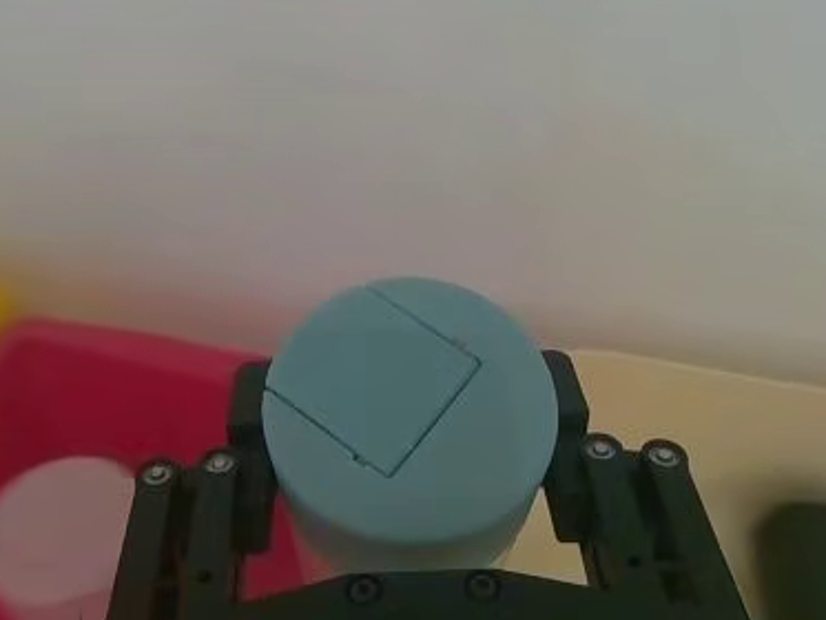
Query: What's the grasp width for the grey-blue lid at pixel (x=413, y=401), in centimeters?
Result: I'd say 5.1 centimeters.
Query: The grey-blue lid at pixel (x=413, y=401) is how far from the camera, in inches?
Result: It's roughly 6.0 inches from the lens.
